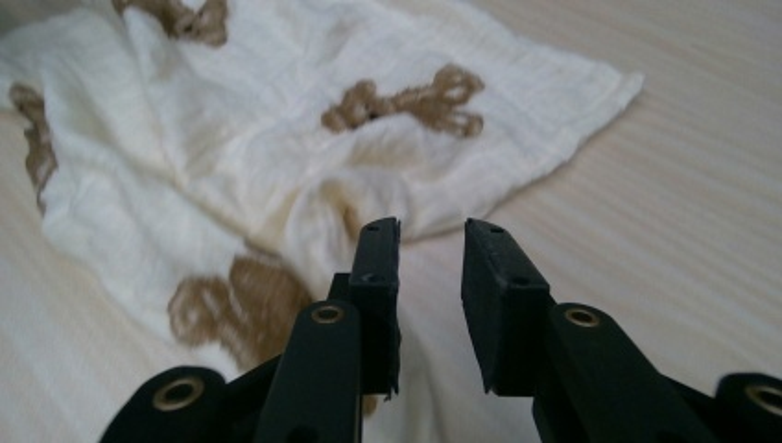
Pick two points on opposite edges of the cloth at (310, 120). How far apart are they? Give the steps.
Actual size ≈ 26.6 cm
Edges: (43, 194), (562, 51)
Size in the image = √((562 - 43)² + (194 - 51)²) = 538 px
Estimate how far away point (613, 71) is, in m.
0.216
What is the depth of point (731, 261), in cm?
16.1
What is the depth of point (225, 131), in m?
0.190
